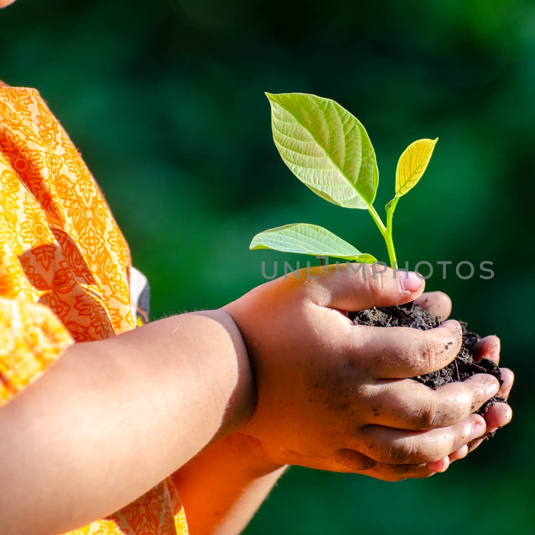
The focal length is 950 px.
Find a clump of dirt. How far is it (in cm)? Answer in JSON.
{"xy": [427, 323], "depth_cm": 39.7}
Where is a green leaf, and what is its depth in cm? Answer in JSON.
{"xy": [308, 243], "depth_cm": 35.9}
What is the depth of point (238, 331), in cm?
34.2
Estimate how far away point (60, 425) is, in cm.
28.3
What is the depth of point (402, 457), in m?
0.348
